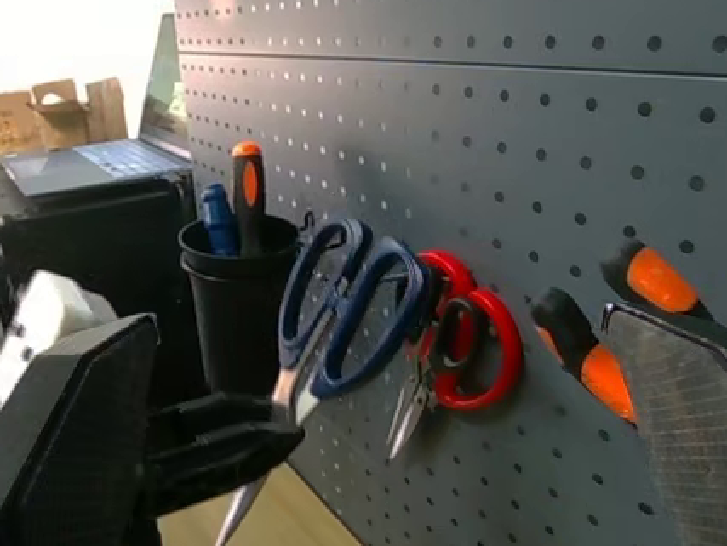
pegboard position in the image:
(595,89)
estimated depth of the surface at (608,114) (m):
0.267
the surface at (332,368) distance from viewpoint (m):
0.298
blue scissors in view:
Yes.
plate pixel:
No plate in view.
